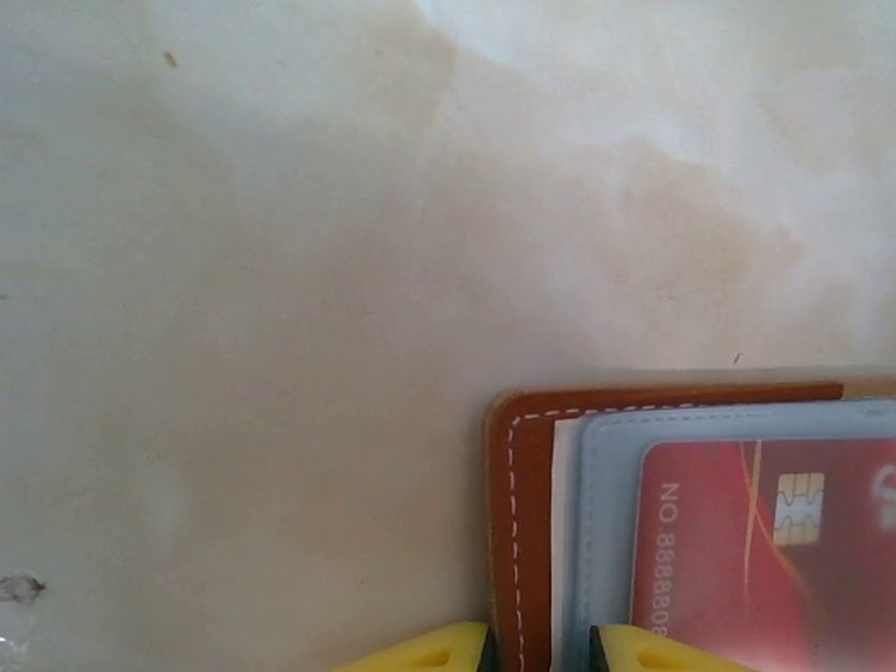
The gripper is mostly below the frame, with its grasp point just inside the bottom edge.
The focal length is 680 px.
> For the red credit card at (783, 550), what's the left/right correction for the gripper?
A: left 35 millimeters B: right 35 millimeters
B: right 35 millimeters
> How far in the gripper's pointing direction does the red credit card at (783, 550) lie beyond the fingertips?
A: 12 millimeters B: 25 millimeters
A: 12 millimeters
